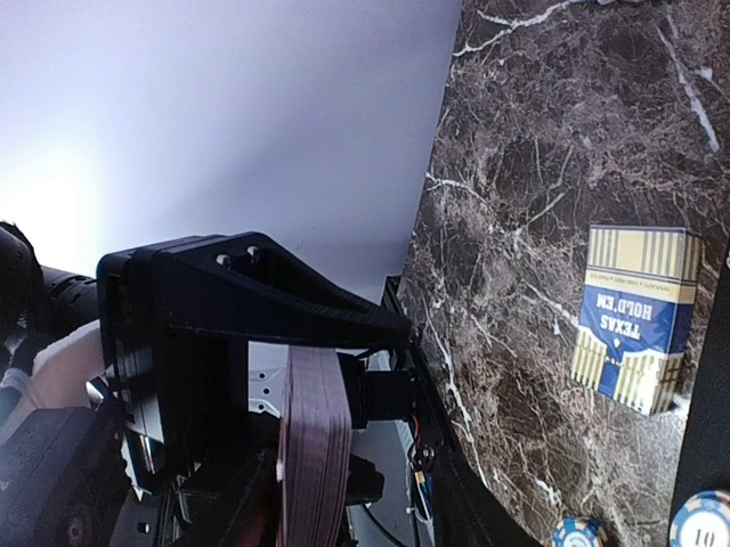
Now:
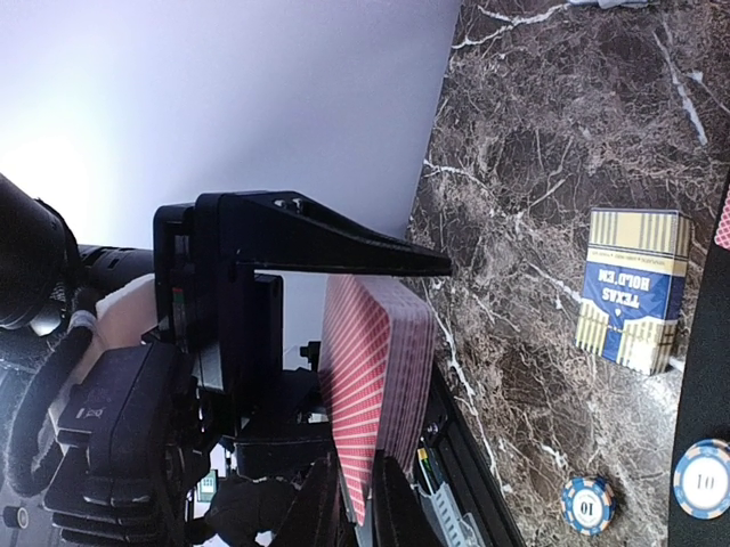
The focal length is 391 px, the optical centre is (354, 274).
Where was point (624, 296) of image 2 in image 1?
[624, 325]
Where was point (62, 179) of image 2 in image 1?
[64, 192]
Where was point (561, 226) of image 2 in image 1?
[561, 244]
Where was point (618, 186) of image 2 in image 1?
[621, 200]
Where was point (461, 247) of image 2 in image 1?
[460, 265]
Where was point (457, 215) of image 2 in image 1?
[457, 231]
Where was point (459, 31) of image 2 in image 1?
[459, 37]
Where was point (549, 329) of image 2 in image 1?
[546, 356]
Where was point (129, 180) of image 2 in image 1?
[129, 194]
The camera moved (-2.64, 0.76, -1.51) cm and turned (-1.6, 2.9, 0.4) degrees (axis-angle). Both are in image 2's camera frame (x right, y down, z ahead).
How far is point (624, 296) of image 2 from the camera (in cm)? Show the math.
Same point in image 1: (624, 325)
Lens distortion: too large to triangulate
Estimated depth: about 18.8 cm
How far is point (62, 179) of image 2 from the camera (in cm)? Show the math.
Same point in image 1: (64, 192)
Lens distortion: too large to triangulate
Estimated depth: about 45.5 cm
